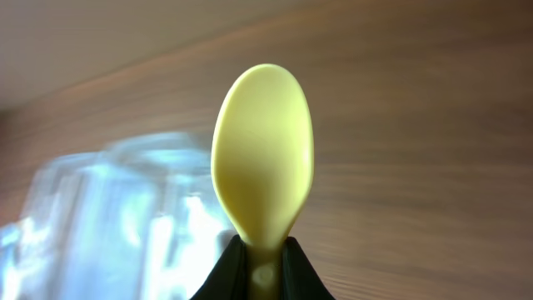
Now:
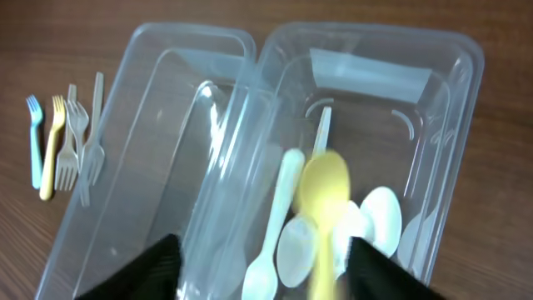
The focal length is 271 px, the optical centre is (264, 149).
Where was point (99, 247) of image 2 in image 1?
out of view
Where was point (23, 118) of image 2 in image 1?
out of view
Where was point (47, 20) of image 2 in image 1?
[16, 165]
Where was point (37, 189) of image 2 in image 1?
out of view
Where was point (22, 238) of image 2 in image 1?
out of view
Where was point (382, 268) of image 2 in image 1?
on the gripper
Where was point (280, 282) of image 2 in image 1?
out of view
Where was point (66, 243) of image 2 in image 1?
out of view
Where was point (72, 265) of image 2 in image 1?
out of view
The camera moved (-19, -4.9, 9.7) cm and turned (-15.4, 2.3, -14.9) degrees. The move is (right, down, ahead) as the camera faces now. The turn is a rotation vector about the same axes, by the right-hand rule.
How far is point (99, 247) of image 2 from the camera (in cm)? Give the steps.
In image 1: out of view, so can't triangulate
Depth by eye ≈ 34.1 cm
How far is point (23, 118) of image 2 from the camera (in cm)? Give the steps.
In image 1: out of view, so can't triangulate
Depth by eye ≈ 45.1 cm
